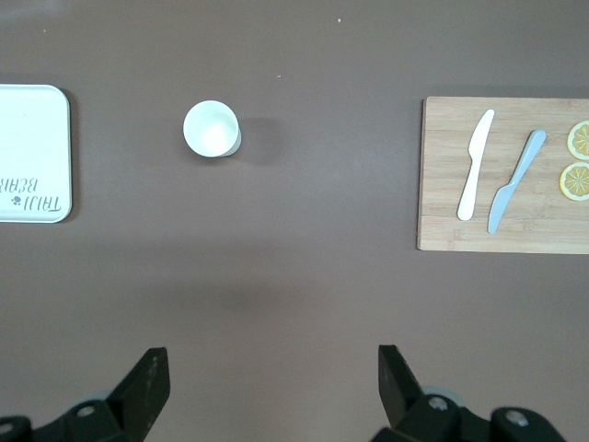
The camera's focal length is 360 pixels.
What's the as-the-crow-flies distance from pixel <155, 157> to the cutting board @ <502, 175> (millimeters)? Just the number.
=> 549
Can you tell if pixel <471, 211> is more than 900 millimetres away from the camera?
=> no
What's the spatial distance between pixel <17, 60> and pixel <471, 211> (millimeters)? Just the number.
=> 762
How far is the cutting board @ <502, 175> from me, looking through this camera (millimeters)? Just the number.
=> 548
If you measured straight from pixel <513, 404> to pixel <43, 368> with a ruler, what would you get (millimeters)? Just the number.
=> 794
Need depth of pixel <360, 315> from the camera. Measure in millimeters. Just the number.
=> 581
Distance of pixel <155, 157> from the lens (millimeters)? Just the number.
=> 574
